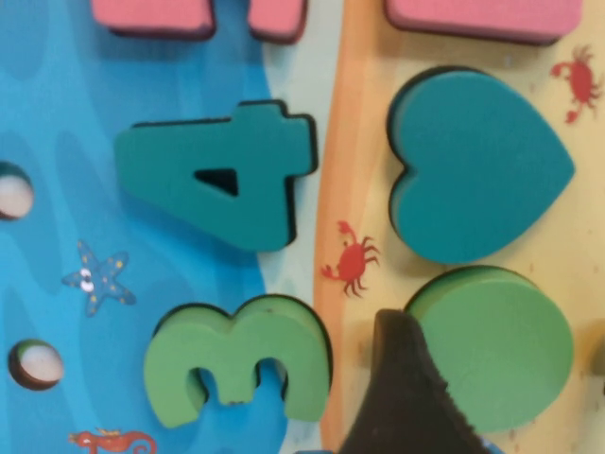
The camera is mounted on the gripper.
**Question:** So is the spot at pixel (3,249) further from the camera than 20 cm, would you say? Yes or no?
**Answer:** no

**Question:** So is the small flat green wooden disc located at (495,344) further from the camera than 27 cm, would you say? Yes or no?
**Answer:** no

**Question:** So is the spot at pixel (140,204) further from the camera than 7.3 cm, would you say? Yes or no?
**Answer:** yes

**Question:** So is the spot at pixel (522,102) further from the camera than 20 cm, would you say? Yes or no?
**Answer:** no

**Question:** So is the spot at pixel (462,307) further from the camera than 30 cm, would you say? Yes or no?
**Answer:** no

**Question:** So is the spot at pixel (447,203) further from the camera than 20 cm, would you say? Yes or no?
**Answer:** no

